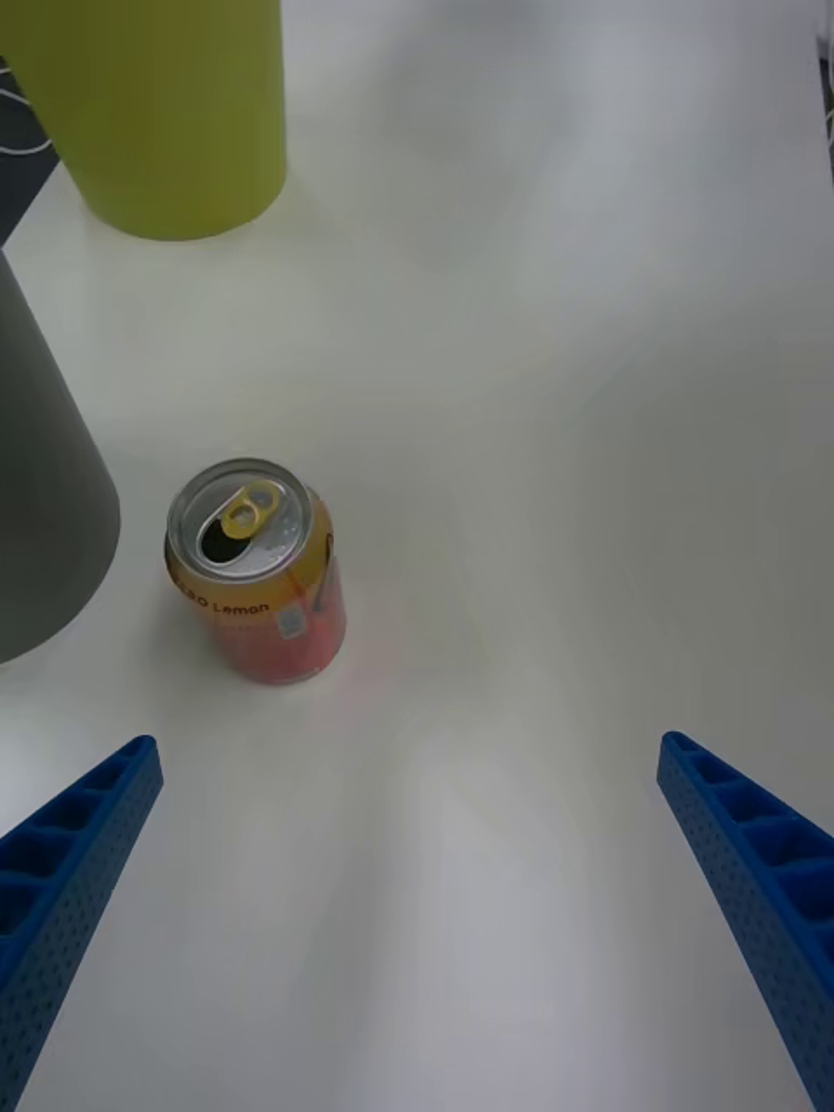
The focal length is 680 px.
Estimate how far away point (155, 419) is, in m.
0.42
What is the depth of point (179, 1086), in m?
0.28
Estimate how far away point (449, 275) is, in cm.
48.5
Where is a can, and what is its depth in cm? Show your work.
Pixel: (261, 582)
Edges: (201, 613), (331, 523)
Span in pixels = sqrt((331 - 201)**2 + (613 - 523)**2) = 158 px
Physical span ~ 6.0 cm
Depth = focal length * physical span / span in pixels = 680 * 6.0 / 158 = 25.8 cm
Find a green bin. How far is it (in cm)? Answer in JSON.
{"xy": [165, 105], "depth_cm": 40.3}
